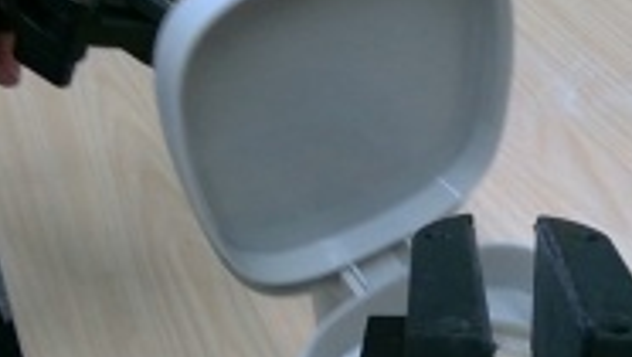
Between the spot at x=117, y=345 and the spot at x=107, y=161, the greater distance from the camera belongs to the spot at x=107, y=161.
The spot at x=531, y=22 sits 42 cm from the camera.
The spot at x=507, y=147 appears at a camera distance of 35 cm.
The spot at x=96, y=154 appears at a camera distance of 37 cm.
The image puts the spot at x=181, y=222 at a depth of 34 cm.
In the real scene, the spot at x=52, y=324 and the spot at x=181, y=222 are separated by 7 cm, point to point.
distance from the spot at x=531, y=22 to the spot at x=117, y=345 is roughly 28 cm
